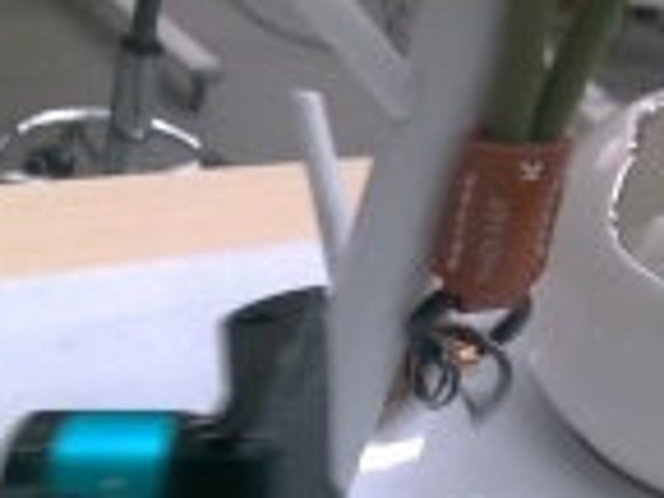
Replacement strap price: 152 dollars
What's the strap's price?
152 dollars
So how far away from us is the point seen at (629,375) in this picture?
Approximately 260 mm.
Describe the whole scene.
A brown leather-like tag with green straps and dark looped cord sits near the middle right, beside a rounded white object. At the lower left is a blurry black object with a bright teal band, in front of a white surface and a pale wood-coloured edge. A chair or stool base with a shiny ring stands on the grey floor behind.
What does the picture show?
It shows a close, blurry view of a brown tag on green straps beside a rounded white object, with a black and teal object at the lower left and a stool or chair base behind.
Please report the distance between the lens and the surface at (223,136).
It's 1716 mm away.
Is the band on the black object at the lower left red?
No, the band is bright teal.
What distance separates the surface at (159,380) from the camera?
It's about 302 mm away.
